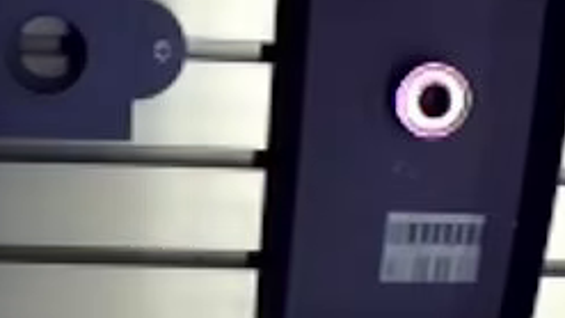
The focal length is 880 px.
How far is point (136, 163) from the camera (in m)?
0.404
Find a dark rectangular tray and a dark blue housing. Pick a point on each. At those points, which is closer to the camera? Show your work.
Dark rectangular tray: pixel (337, 305), depth: about 42.8 cm
Dark blue housing: pixel (49, 49), depth: about 37.3 cm
Depths: 37.3 < 42.8
Answer: dark blue housing
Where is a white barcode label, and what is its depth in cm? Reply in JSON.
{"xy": [435, 248], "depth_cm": 42.1}
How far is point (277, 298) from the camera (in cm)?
41.2
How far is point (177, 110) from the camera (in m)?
0.394
